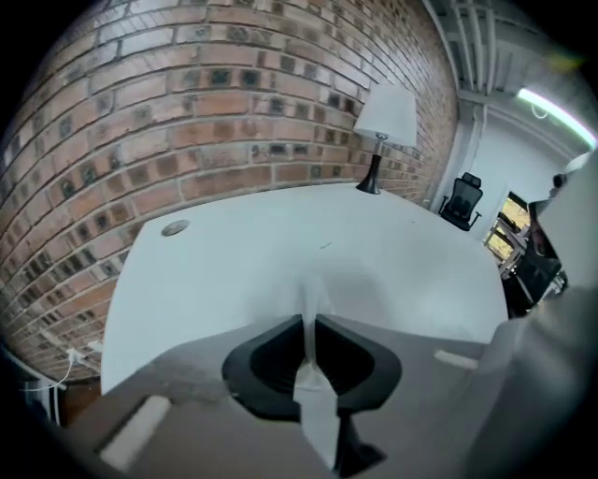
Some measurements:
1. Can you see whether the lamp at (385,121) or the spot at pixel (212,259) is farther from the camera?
Of the lamp at (385,121) and the spot at pixel (212,259), the more distant from the viewpoint is the lamp at (385,121).
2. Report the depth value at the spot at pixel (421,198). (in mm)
The estimated depth of the spot at pixel (421,198) from the camera is 1481 mm.
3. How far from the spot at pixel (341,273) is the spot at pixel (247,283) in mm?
The spot at pixel (247,283) and the spot at pixel (341,273) are 111 mm apart.
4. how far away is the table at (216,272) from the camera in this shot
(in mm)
Looking through the camera, the table at (216,272) is about 153 mm away.
